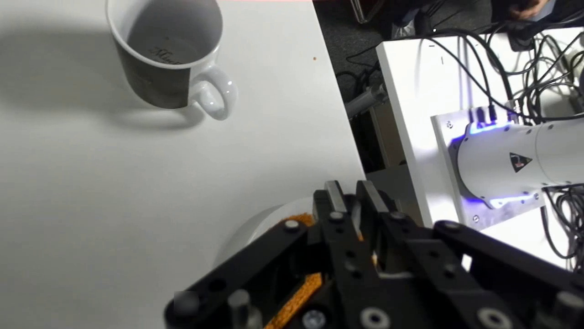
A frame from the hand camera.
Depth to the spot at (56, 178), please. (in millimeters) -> 297
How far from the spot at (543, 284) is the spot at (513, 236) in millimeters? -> 783
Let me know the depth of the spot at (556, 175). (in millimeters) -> 547
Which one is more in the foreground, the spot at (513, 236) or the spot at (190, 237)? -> spot at (190, 237)
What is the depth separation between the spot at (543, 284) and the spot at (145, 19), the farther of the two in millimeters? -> 205
